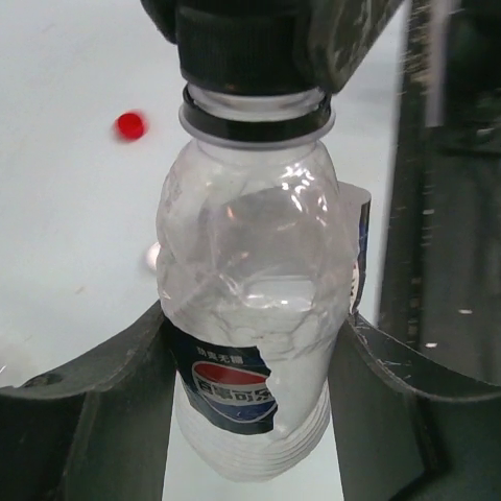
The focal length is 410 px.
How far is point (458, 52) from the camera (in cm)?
38.1
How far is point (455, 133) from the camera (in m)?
0.380
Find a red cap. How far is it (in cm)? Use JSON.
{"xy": [130, 125], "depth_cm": 42.5}
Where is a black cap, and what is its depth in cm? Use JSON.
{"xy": [236, 47], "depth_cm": 7.1}
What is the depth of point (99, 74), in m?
0.488
